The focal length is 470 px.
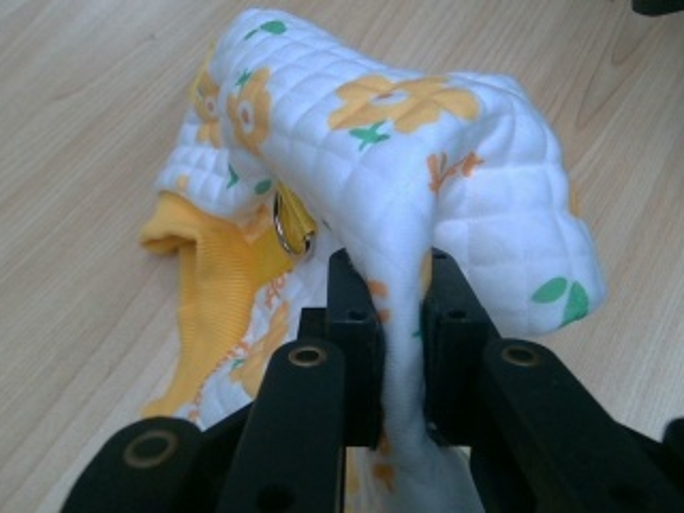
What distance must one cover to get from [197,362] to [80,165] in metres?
0.11

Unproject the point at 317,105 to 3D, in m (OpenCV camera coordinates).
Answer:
(-0.006, -0.035, 0.108)

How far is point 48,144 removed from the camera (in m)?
0.22

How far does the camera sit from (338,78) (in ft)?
0.39

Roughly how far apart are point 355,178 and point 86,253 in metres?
0.16

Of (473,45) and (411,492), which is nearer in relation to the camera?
(411,492)

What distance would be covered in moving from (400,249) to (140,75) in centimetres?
20.8

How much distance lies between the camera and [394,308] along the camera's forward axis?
0.09 meters

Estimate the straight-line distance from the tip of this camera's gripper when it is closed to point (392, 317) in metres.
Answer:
0.03

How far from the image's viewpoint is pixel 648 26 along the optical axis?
26.3cm

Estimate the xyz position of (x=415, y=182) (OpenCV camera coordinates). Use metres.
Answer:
(0.014, -0.014, 0.089)

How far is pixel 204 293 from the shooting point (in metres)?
0.19

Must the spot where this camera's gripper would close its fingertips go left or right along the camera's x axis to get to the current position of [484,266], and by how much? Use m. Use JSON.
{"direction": "right", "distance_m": 0.024}

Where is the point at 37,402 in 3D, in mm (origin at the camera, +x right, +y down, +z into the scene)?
(-124, 60, 187)

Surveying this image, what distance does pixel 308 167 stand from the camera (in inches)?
4.04

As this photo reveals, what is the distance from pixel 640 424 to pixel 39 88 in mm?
321

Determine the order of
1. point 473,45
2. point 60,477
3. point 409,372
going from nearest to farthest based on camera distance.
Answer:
point 409,372 < point 60,477 < point 473,45

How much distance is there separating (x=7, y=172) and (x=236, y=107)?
0.474 feet

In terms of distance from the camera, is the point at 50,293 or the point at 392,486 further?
the point at 50,293

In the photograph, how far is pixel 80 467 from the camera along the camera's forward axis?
0.18 meters

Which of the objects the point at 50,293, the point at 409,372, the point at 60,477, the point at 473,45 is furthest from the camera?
the point at 473,45

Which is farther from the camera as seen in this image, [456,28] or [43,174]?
[456,28]

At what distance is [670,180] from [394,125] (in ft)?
0.69

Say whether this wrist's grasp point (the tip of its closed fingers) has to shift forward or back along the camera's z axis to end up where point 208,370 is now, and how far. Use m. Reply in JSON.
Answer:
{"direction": "forward", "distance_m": 0.072}

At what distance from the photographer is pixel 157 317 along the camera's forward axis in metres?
0.20

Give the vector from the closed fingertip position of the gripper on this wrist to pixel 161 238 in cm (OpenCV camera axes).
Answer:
(-8.6, -1.5, 8.4)

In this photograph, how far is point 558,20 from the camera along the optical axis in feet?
0.86
